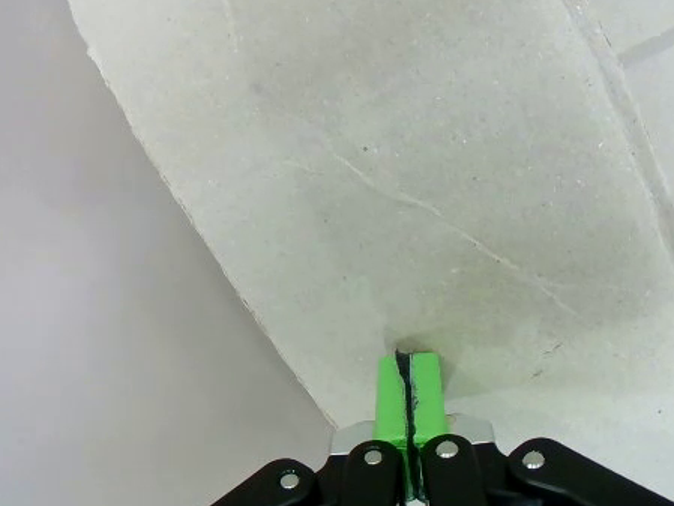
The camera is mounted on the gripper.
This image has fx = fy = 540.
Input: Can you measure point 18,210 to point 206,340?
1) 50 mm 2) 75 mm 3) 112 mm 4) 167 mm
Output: 3
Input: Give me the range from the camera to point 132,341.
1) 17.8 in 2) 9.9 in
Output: 2
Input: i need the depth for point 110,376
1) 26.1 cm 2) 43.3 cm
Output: 1
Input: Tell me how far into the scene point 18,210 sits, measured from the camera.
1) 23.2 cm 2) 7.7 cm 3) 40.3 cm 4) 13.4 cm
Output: 1
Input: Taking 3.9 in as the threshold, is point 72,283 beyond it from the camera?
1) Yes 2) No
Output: 1
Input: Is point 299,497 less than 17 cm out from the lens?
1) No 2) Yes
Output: 2
